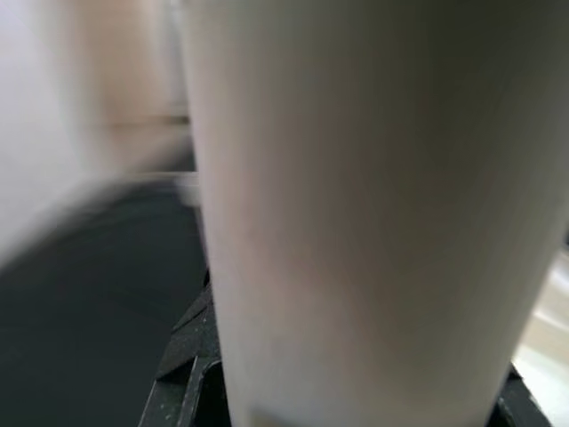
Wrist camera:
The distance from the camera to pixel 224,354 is 6 centimetres.
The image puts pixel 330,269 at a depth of 5 centimetres.
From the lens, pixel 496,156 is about 4 centimetres away.
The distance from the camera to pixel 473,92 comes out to 4 centimetres.
